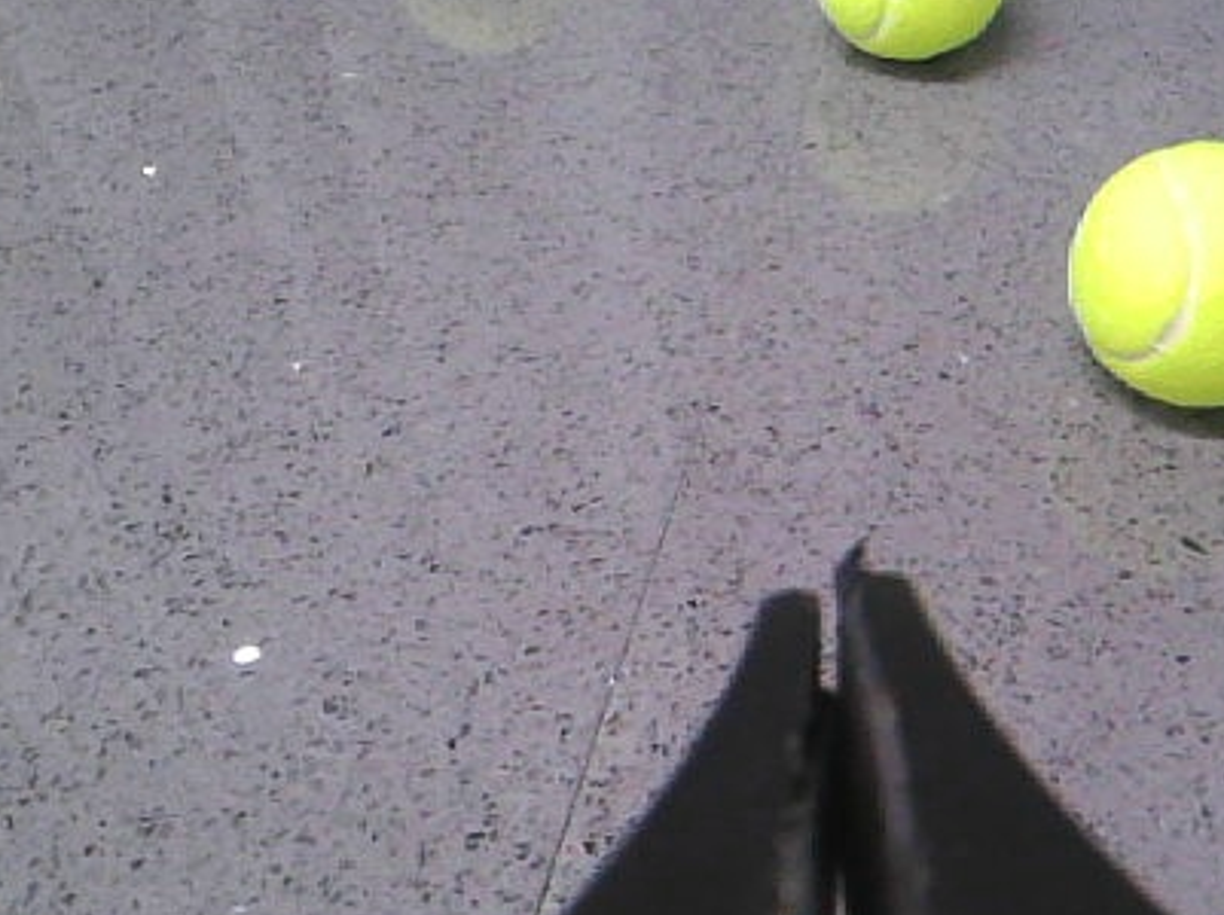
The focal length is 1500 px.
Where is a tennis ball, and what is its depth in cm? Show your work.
Position in the image: (1210, 272)
Opposite edges: (1208, 141), (1208, 407)
Apparent size = 407 - 141 = 266 px
True size ~ 6.5 cm
Depth = focal length * true size / apparent size = 1500 * 6.5 / 266 = 36.7 cm
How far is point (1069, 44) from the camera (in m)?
0.537
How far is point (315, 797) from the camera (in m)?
0.297
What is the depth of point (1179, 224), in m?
0.358
